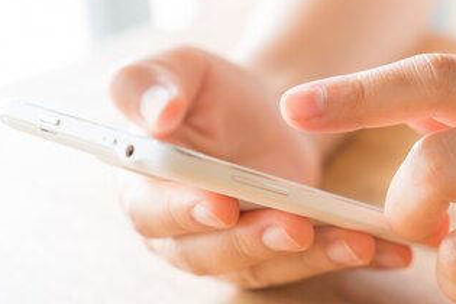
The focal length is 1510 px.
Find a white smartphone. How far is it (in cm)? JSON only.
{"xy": [196, 168], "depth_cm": 46.2}
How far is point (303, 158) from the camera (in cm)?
59.3
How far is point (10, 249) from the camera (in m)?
0.561
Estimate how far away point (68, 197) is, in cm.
59.7
